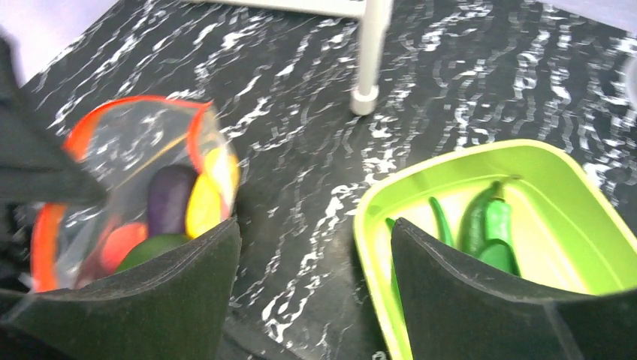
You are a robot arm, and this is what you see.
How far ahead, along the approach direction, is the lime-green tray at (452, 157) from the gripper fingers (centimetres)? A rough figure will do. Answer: Approximately 19 cm.
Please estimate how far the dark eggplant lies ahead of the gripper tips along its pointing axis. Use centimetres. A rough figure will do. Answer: Approximately 16 cm.
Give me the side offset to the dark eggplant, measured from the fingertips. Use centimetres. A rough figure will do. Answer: Left 17 cm.
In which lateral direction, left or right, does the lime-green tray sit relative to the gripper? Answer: Right.
